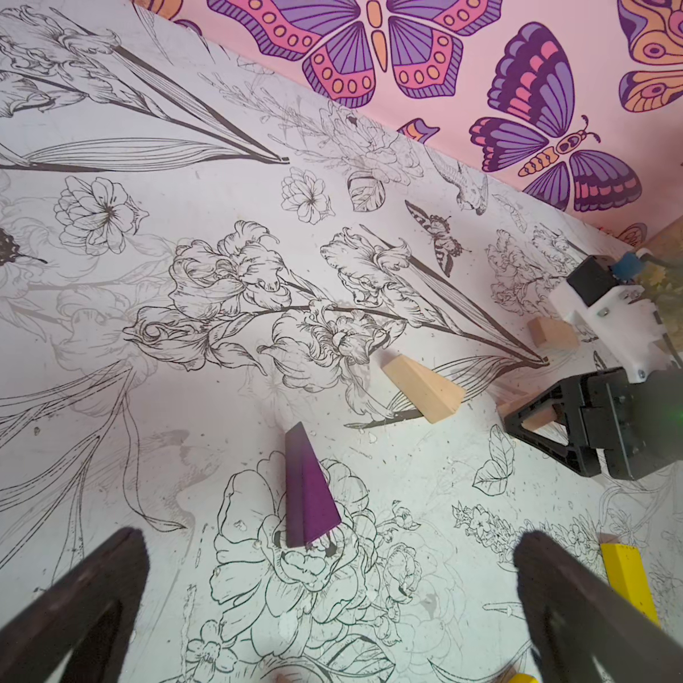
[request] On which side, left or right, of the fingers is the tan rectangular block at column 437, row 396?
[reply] Right, as far as I can tell.
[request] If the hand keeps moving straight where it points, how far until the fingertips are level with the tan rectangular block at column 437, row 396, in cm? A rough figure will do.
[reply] 18 centimeters along the approach axis.
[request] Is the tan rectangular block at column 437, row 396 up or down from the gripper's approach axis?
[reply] Move the gripper down.
